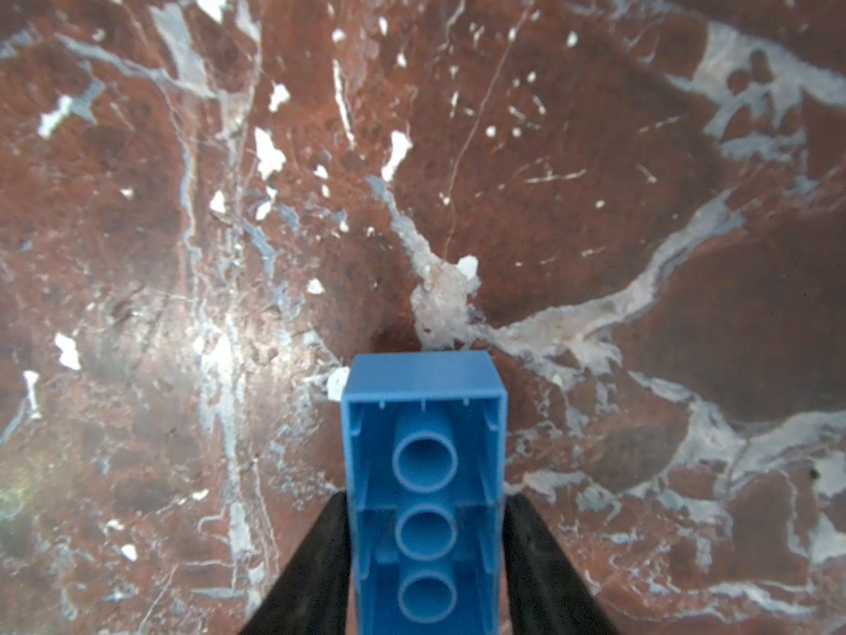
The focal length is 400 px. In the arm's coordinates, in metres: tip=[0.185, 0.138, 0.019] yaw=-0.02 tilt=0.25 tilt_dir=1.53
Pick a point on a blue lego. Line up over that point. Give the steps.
Blue lego: at (424, 406)
Where the gripper would land: (418, 512)
Offset right in the image ≈ 0.001 m
Offset up in the image ≈ 0.029 m
Image right, in the arm's axes = (cos(yaw), sin(yaw)) = (cos(-0.02), sin(-0.02)) = (1.000, -0.020)
Image up, in the arm's axes = (-sin(yaw), cos(yaw)) = (0.020, 1.000)
Move = offset right × image right + offset up × image up = 0.001 × (1.000, -0.020) + 0.029 × (0.020, 1.000) = (0.002, 0.029) m
Target = tip + move = (0.185, 0.138) + (0.002, 0.029) = (0.187, 0.167) m
Length of the move = √(0.002² + 0.029²) = 0.029 m
Lined up to begin with (within 0.02 m)? 0.029 ≥ 0.02, so no
